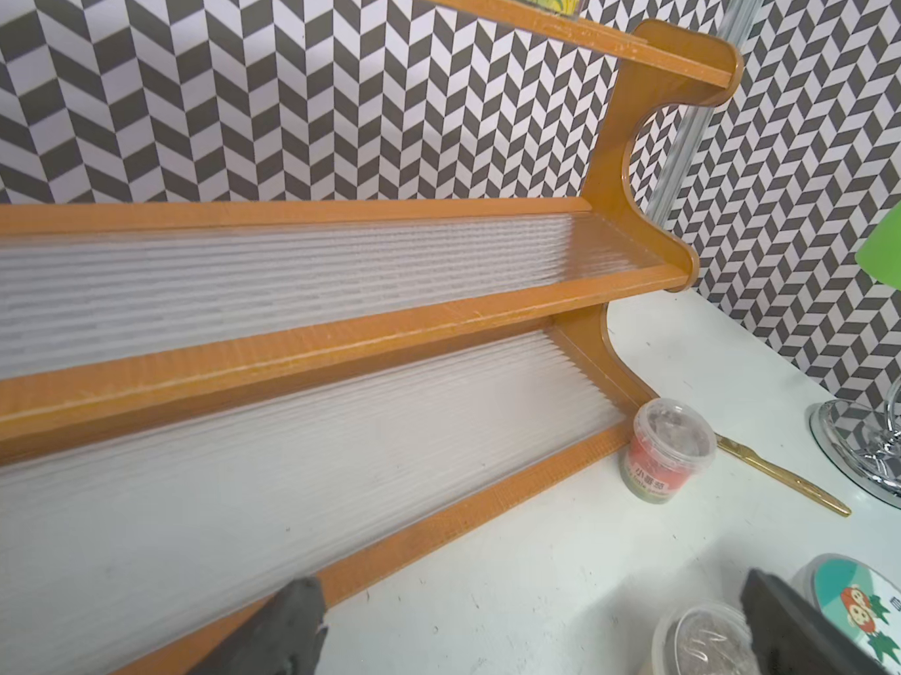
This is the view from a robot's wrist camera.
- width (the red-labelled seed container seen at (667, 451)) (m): 0.085
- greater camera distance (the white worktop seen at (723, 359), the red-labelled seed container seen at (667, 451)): white worktop
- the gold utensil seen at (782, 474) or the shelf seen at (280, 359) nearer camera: shelf
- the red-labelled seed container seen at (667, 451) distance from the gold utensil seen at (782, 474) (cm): 19.1
